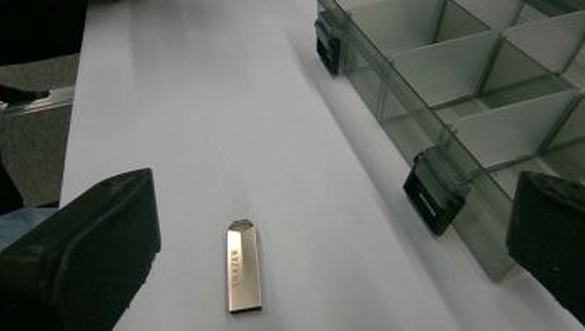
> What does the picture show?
It shows a gripper's view of a shiny metallic USB stick on a white tabletop, next to a transparent divided box.
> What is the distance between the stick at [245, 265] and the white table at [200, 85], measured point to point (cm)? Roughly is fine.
The stick at [245, 265] and the white table at [200, 85] are 13 centimeters apart.
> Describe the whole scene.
A small gold-coloured USB stick lies on a white table between two dark gripper fingers. To the right is a clear plastic box with compartments and black latches. Part of a grey floor shows at the upper left.
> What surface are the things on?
They are on a smooth white table.
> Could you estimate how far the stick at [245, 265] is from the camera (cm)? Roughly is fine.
Measured from the camera, the stick at [245, 265] is 15 centimeters away.
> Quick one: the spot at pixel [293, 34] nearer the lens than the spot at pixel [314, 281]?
no
